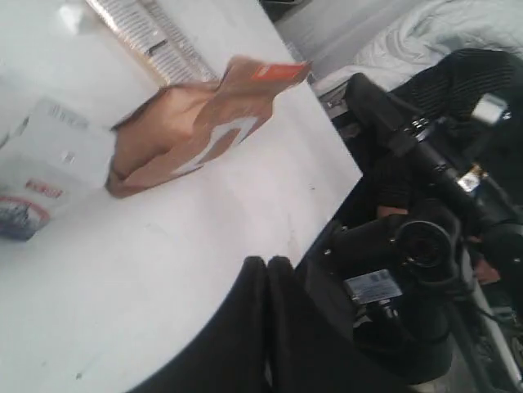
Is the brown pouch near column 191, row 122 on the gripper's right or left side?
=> left
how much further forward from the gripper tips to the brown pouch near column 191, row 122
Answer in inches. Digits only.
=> 5.6
